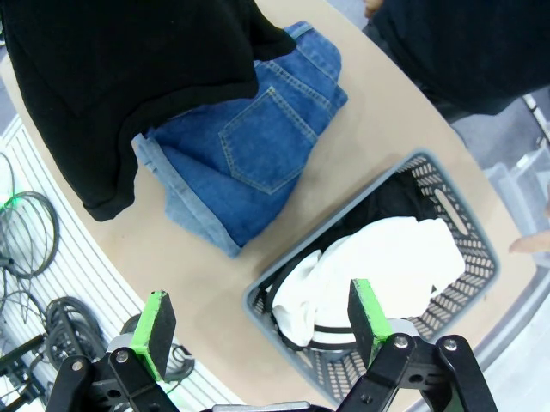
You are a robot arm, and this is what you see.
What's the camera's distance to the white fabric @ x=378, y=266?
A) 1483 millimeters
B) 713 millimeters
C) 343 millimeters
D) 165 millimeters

C

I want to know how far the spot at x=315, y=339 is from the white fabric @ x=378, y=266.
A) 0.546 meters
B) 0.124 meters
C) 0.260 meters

B

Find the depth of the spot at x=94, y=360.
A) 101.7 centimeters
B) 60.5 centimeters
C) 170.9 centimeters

B

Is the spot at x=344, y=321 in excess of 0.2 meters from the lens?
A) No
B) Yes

B

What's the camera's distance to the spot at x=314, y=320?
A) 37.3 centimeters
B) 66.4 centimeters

A

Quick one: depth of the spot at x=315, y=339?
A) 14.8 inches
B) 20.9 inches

A

